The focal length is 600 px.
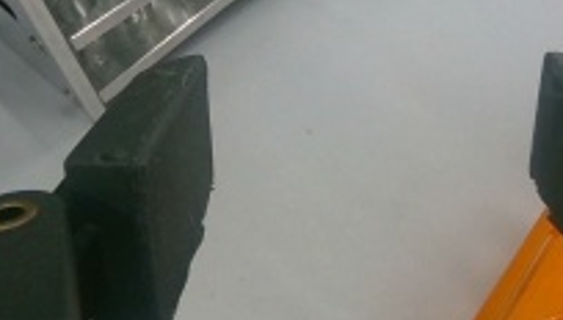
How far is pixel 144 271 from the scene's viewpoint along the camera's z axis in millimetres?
77

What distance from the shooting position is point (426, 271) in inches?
7.68

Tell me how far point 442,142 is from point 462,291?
5.8 centimetres

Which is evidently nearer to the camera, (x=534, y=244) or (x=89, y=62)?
(x=534, y=244)

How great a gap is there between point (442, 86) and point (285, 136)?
6.6 cm

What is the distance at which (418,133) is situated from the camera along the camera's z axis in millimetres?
224

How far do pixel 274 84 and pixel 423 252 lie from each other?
93 millimetres

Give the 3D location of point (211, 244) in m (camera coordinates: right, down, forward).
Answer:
(-0.023, 0.028, 0.211)

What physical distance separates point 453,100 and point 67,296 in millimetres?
195

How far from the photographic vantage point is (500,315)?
5.38 inches

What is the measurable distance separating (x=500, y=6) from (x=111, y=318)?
0.755 feet

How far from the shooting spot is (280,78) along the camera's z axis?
24.9 centimetres

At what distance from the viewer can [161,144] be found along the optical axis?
79mm

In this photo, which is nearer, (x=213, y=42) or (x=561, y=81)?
(x=561, y=81)

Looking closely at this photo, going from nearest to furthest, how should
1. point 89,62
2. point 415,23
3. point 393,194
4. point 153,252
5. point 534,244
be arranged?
point 153,252, point 534,244, point 393,194, point 89,62, point 415,23

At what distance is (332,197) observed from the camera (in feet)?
0.704

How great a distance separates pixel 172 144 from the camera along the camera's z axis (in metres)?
0.084

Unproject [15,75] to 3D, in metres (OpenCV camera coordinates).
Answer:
(-0.115, -0.037, 0.268)

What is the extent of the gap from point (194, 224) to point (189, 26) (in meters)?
0.175

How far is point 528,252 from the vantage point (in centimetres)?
14.5

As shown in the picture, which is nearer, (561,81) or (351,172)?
(561,81)

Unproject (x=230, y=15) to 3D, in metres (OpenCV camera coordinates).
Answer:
(-0.023, -0.067, 0.274)

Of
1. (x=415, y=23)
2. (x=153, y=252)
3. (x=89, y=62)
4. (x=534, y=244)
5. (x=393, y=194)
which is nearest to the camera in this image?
(x=153, y=252)
